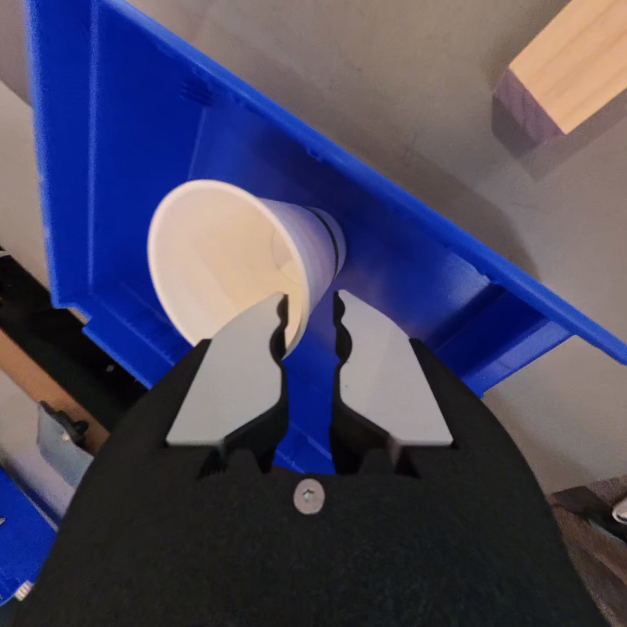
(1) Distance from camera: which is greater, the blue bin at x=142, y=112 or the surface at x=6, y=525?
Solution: The surface at x=6, y=525 is farther.
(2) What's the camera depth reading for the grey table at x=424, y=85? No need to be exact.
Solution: Depth: 6in.
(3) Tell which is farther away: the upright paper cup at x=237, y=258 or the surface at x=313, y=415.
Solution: The surface at x=313, y=415 is further.
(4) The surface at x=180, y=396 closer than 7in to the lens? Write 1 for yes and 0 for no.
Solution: 1
